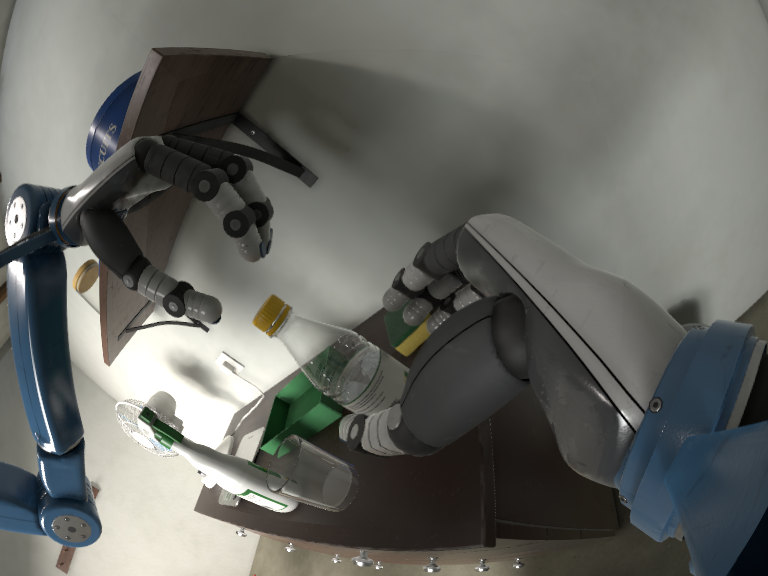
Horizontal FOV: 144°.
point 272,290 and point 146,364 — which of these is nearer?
point 272,290

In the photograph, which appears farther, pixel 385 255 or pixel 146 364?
pixel 146 364

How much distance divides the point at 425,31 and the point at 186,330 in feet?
3.100

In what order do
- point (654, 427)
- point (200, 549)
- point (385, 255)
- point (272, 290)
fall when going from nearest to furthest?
point (654, 427), point (385, 255), point (272, 290), point (200, 549)

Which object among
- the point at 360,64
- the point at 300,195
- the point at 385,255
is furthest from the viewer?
the point at 385,255

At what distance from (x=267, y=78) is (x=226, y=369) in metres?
0.780

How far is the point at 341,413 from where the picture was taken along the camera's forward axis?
466 mm

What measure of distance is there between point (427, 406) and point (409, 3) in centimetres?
48.0

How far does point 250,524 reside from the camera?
42.6 cm

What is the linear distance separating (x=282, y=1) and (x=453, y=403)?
1.778ft

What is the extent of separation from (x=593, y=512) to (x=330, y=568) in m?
1.415

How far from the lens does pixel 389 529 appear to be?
243 millimetres

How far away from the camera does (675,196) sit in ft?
1.240

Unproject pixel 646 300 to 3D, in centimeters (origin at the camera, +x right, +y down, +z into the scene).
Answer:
(7.4, 0.4, 6.4)

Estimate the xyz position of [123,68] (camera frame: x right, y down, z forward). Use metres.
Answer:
(-0.535, -0.451, 0.341)

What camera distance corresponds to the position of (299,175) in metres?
0.468

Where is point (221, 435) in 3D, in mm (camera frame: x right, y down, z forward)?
(-849, 771, 1308)

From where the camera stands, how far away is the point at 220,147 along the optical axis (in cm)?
35.3

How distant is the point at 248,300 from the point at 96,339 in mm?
1157

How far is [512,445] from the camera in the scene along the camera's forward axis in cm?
30.8

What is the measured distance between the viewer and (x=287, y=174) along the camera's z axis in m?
0.478

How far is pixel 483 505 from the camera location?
0.198 meters

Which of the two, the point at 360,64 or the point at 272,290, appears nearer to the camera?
the point at 360,64
